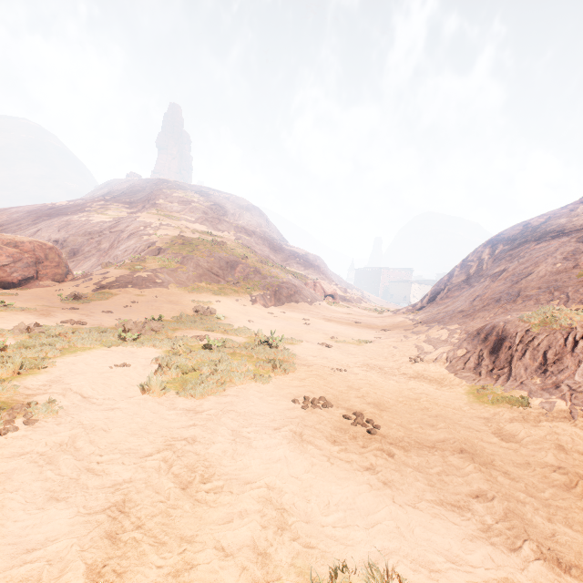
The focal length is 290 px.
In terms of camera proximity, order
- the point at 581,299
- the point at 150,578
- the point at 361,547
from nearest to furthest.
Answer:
1. the point at 150,578
2. the point at 361,547
3. the point at 581,299

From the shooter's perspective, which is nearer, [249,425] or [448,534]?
[448,534]

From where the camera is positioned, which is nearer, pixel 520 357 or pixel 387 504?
pixel 387 504

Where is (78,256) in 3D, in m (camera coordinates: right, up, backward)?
(-26.25, 4.33, -35.97)

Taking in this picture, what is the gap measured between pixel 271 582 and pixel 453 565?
1.68m

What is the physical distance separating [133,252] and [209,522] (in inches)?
1235

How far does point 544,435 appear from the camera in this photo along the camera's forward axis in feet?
17.3

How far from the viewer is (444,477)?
158 inches

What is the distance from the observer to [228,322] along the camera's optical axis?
50.8 feet

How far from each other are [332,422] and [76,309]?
13.9m

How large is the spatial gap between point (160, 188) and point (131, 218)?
2631 centimetres

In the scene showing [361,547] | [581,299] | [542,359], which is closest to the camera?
[361,547]

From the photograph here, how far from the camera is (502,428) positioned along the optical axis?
18.6ft

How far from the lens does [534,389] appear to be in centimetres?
684

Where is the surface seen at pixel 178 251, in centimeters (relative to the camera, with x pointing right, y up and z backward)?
(-1061, 374, -2748)

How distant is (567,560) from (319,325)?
1580 centimetres

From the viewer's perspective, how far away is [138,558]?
241 cm

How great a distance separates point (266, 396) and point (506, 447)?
4412 mm

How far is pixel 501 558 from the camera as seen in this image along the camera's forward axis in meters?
2.82

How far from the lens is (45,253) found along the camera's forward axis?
745 inches

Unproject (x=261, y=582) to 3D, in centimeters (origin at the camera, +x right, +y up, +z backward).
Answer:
(-24, -235, -235)

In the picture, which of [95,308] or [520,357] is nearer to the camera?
[520,357]

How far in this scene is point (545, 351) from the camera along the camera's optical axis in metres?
7.60
